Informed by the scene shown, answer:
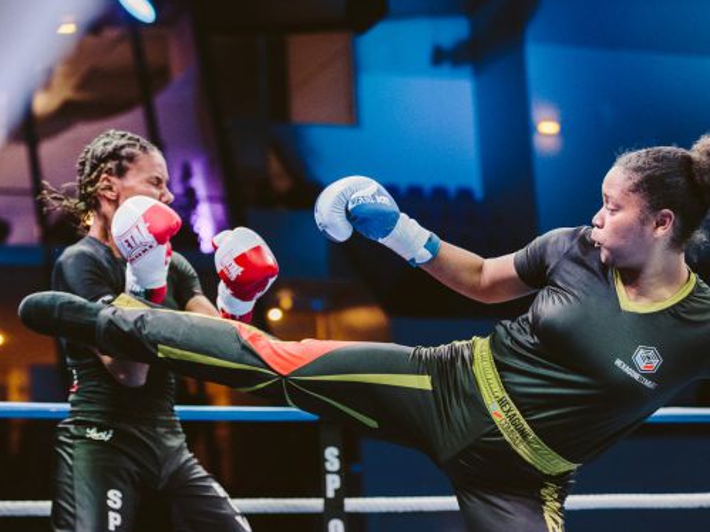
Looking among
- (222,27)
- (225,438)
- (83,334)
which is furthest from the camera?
(222,27)

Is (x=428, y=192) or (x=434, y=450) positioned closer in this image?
(x=434, y=450)

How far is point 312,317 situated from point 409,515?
1.82 meters

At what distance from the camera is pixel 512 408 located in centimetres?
188

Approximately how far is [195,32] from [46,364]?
9.72 feet

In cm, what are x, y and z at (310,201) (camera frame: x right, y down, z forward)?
(-39, -57, 975)

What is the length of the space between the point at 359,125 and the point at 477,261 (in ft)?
27.4

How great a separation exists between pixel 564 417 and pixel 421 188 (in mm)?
8310

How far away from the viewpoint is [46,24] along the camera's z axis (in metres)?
6.60

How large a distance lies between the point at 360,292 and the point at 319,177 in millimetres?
1159

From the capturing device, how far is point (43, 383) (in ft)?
27.4

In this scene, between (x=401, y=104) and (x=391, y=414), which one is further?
(x=401, y=104)

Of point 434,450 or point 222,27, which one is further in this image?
point 222,27

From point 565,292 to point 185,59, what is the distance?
770 cm

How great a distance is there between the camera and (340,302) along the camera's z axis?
9.51m

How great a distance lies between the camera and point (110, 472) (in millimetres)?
2001

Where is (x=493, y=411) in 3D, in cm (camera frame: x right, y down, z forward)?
(24, 25, 189)

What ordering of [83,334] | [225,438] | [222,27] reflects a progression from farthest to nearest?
[222,27] > [225,438] > [83,334]

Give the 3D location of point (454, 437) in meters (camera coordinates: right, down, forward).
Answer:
(0.17, 0.30, 1.90)

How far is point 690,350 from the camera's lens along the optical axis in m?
1.87

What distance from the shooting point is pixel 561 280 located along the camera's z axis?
1926 millimetres

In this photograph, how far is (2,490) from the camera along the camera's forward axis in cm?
705

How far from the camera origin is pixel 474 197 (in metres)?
10.3
